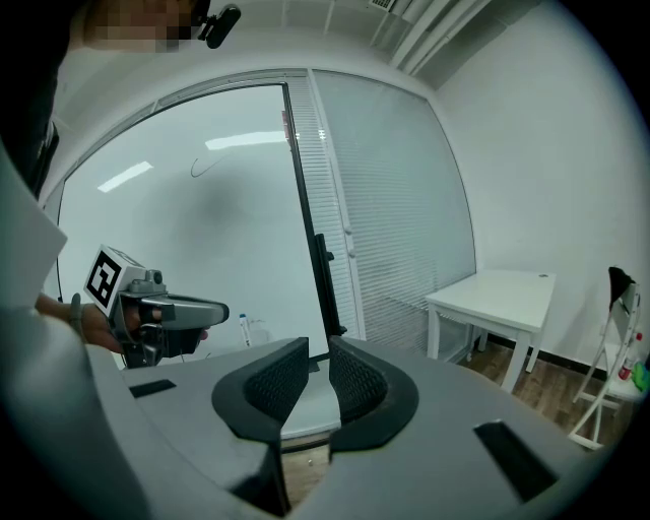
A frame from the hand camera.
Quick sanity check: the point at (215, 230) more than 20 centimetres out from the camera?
yes
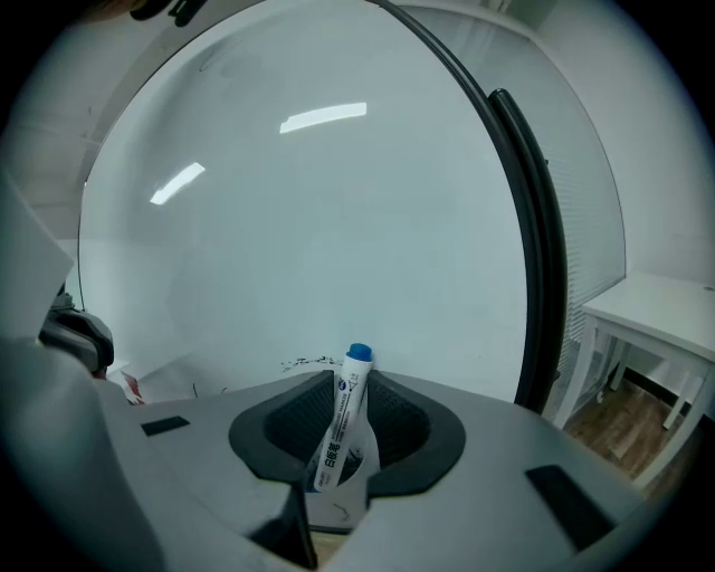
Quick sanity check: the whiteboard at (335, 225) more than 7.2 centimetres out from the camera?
yes
